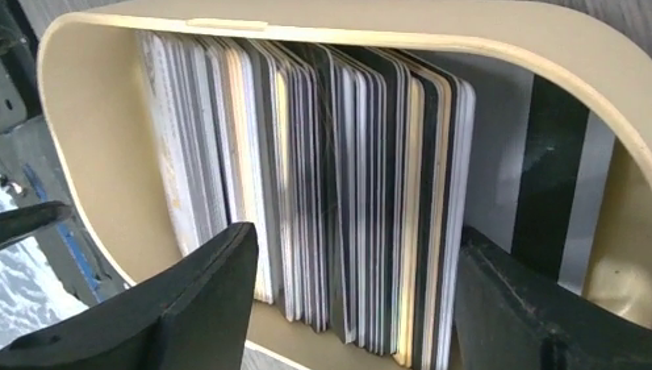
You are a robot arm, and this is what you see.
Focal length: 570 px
(1) Between point <193, 343> and point <422, 250>, how far is it? Answer in cm. Digits only.
Solution: 6.0
(2) how far away is point <129, 159> from the camera in this shot
Answer in cm. Digits only.
Solution: 21.5
(3) what is the distance from camera to point <451, 123> minus the distance to point <105, 361>
Answer in cm. Digits only.
Solution: 5.0
(4) How far do you reckon point <129, 159> is from point <97, 261>? Answer in cm. Digits only.
Solution: 14.0
(5) I'm checking: point <422, 250> further than 20 cm from the camera? Yes or no?
Solution: No.
